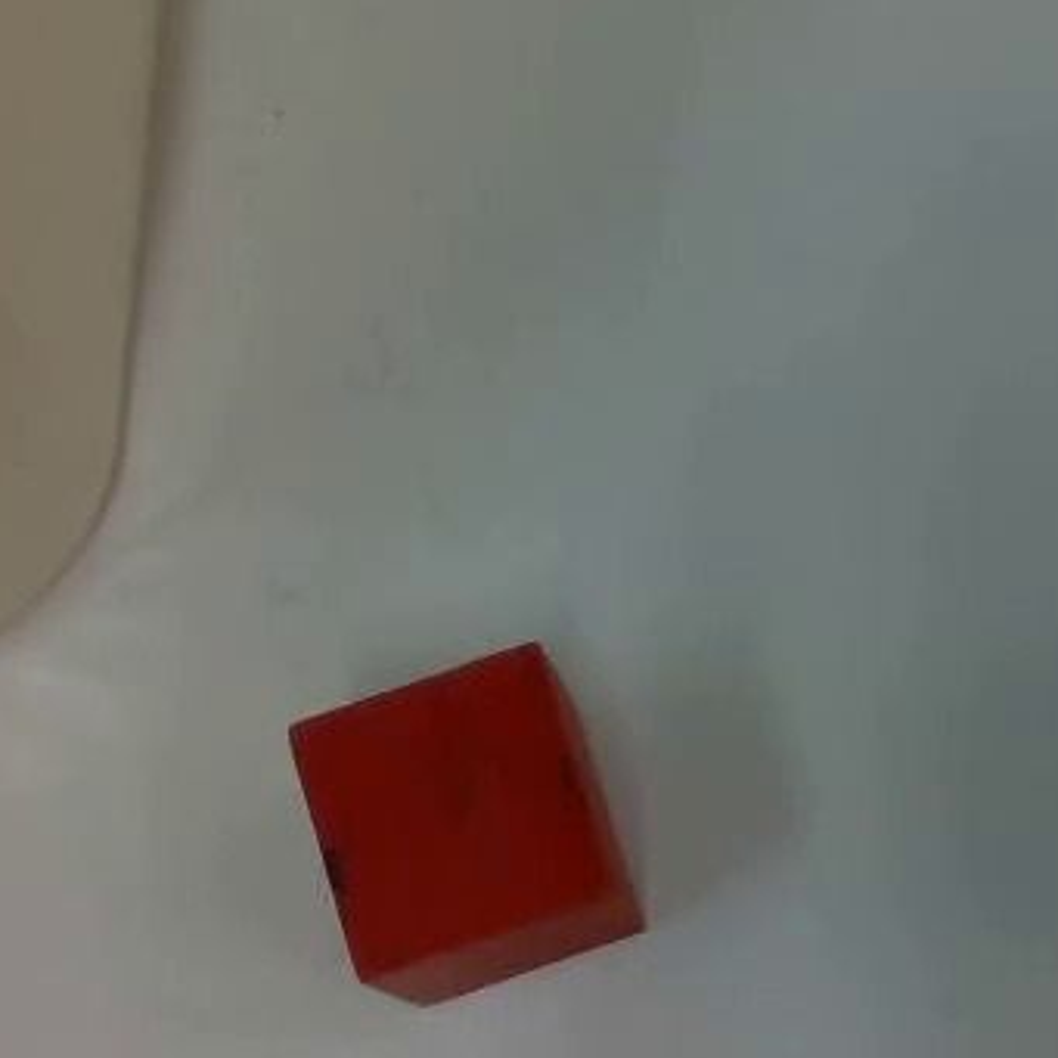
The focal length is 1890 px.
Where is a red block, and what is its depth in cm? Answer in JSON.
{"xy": [463, 820], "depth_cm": 33.9}
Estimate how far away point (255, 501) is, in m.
0.410
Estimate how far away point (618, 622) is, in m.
0.399
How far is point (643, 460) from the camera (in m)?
0.407
